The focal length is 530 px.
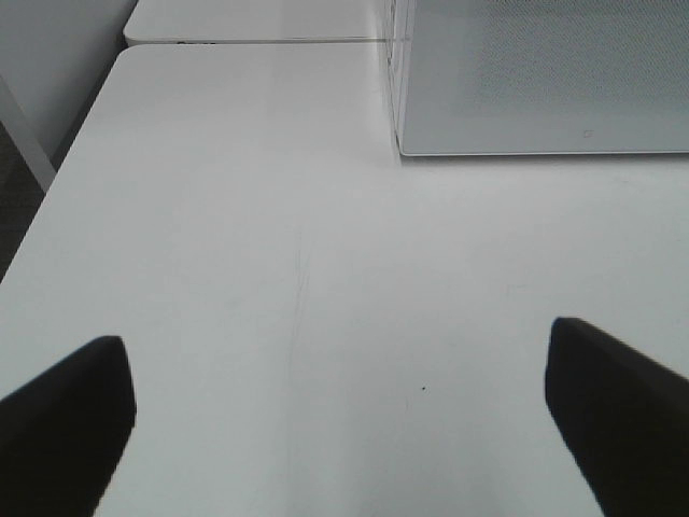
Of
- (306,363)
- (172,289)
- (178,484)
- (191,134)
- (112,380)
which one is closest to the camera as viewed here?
(112,380)

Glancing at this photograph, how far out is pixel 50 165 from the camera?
0.589 metres

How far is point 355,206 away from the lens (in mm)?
504

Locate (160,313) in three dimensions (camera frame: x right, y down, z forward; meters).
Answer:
(-0.146, 0.064, 0.430)

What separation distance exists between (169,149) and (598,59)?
418 millimetres

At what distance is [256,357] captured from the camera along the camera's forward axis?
0.403 m

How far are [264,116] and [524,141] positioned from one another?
0.281m

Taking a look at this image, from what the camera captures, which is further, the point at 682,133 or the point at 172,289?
the point at 682,133

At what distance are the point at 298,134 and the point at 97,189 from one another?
0.691 ft

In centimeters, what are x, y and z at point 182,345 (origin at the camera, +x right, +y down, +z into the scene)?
(-12.3, 8.5, 41.1)

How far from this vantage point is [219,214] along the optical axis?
19.74 inches

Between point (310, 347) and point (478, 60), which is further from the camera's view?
point (478, 60)

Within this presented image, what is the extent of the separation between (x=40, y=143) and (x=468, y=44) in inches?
17.86

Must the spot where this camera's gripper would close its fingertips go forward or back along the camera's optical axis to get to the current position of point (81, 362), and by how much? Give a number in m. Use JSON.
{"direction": "back", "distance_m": 0.019}

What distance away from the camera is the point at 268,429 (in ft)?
1.201

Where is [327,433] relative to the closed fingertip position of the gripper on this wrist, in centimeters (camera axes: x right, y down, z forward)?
(-1.0, 10.3, 24.3)

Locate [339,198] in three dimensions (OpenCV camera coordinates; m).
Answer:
(-0.003, -0.035, 0.511)

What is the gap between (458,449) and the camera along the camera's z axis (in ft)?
1.162

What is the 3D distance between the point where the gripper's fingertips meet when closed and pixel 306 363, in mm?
285

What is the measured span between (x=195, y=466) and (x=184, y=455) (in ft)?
0.038

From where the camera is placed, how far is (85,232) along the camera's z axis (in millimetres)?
491

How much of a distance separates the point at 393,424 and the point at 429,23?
30.4 cm

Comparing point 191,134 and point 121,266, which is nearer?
point 121,266

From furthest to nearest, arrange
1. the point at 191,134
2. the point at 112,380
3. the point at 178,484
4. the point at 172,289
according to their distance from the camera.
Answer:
1. the point at 191,134
2. the point at 172,289
3. the point at 178,484
4. the point at 112,380

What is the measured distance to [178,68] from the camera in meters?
0.669

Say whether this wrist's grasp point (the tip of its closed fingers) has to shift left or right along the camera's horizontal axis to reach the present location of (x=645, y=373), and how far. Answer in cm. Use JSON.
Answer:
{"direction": "right", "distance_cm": 5.3}

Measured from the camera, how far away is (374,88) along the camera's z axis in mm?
630
